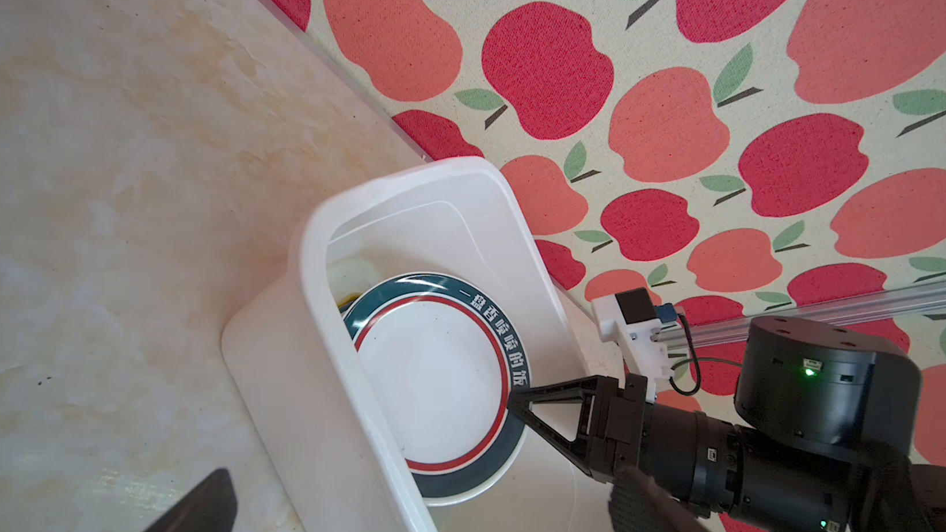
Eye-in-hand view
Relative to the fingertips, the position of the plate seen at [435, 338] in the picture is higher.
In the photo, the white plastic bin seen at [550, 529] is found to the right of the gripper.
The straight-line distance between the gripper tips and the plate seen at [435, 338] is 0.224 m.
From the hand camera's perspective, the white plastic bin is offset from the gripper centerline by 0.266 m down.
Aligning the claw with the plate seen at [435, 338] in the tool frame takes 0.008 m right and 0.106 m down.
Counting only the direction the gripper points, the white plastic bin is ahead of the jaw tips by 0.146 m.
